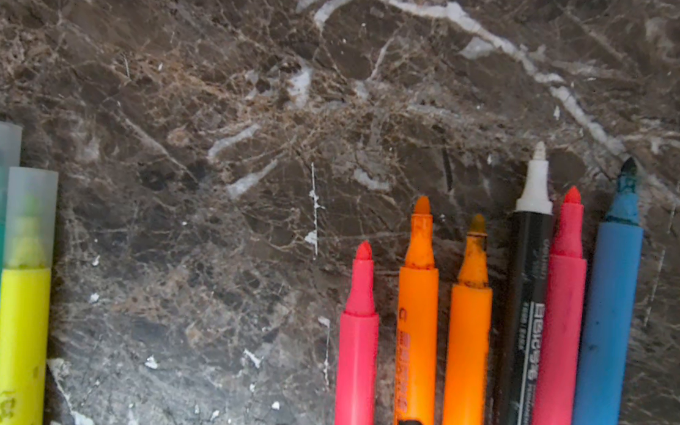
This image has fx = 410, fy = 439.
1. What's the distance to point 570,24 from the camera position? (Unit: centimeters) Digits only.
17.1
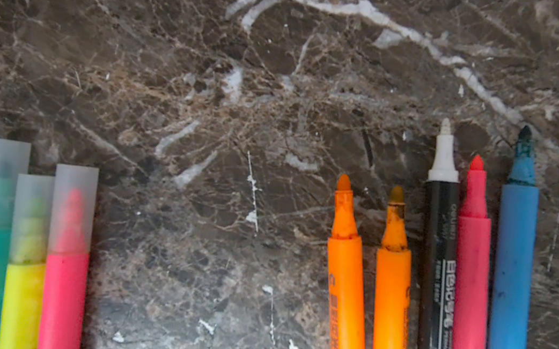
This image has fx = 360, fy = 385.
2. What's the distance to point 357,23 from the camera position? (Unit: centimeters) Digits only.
16.7
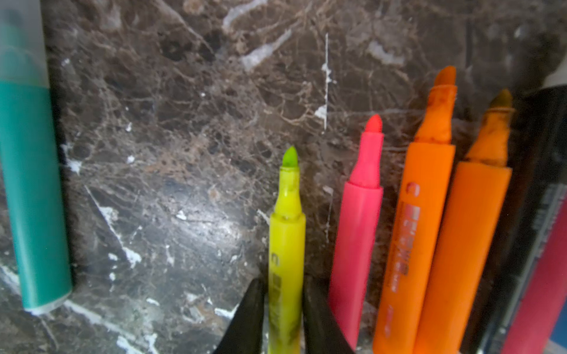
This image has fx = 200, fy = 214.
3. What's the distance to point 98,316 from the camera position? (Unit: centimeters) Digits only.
10.7
